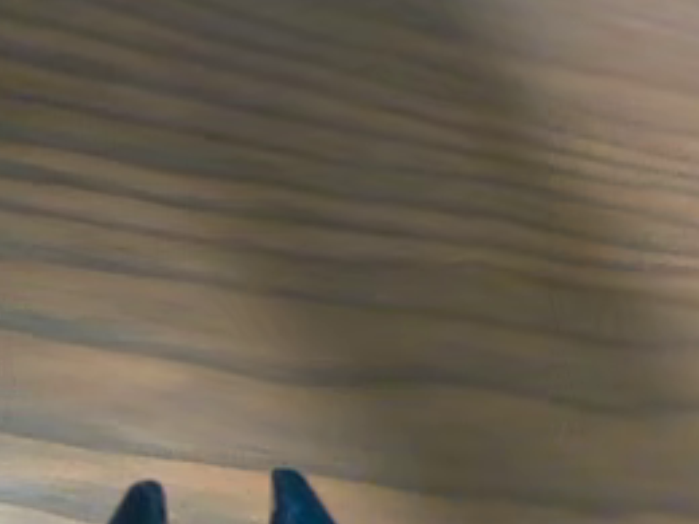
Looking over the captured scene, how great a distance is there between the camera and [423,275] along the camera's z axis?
0.645 feet

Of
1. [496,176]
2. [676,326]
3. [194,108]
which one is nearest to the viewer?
[194,108]

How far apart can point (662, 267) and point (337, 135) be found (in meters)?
0.103

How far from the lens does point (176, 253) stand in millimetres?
164

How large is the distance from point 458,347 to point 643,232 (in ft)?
0.213

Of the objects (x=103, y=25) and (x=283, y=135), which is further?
(x=283, y=135)

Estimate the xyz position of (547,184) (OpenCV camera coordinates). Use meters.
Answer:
(0.045, -0.019, 0.217)

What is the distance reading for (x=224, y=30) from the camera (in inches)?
6.61

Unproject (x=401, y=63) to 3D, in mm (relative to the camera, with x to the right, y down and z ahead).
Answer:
(10, -43, 192)

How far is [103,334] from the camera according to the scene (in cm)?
15.6

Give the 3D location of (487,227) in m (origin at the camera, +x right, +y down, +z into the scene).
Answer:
(0.030, -0.008, 0.207)

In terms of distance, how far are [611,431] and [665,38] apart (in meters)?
0.101

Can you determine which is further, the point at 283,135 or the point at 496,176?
the point at 496,176

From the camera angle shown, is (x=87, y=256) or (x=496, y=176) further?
(x=496, y=176)

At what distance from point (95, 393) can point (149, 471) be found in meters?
0.019

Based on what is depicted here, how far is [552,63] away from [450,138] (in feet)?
0.119

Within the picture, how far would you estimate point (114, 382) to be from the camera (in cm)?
15.7

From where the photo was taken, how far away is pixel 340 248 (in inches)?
7.26

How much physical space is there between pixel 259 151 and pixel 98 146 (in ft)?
0.110

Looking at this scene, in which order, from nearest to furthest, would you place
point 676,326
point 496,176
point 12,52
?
point 12,52, point 496,176, point 676,326

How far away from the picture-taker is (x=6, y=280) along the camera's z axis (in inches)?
5.73

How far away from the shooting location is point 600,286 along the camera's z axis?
8.96 inches

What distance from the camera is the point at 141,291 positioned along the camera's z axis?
0.524 ft
